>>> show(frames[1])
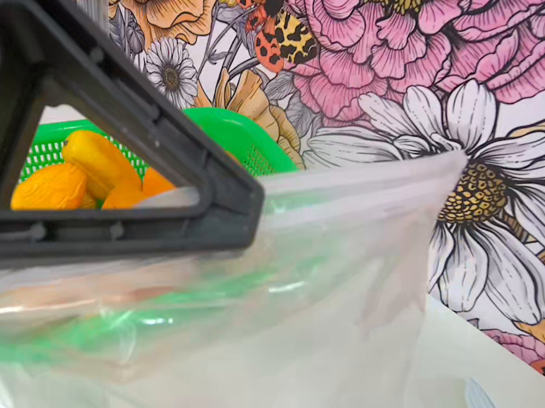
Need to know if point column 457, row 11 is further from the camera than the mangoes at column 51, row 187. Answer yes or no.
Yes
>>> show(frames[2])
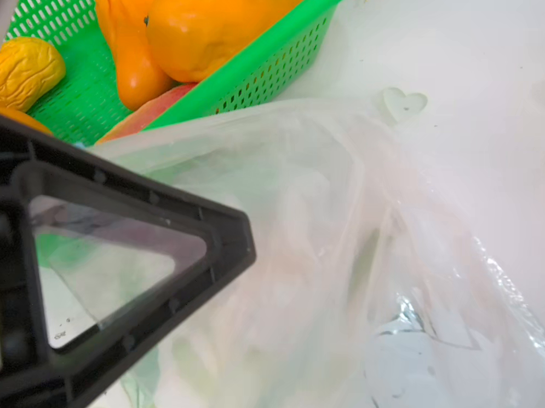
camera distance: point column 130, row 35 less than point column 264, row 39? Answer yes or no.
No
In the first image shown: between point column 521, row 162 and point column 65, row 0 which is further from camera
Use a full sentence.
Between point column 521, row 162 and point column 65, row 0, the object deeper in the scene is point column 521, row 162.
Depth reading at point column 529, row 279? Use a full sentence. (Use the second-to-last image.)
Point column 529, row 279 lies at roughly 452 mm from the camera.
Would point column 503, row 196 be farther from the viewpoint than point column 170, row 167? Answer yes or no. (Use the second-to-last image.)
Yes
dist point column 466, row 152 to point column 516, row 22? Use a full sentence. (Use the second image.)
Point column 466, row 152 and point column 516, row 22 sit about 138 mm from each other.
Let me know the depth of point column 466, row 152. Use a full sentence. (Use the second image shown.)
Point column 466, row 152 is at a depth of 314 mm.
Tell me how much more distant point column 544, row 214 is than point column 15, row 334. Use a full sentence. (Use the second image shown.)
From the camera, point column 544, row 214 is more distant than point column 15, row 334 by 235 mm.
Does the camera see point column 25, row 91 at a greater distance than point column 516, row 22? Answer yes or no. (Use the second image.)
No
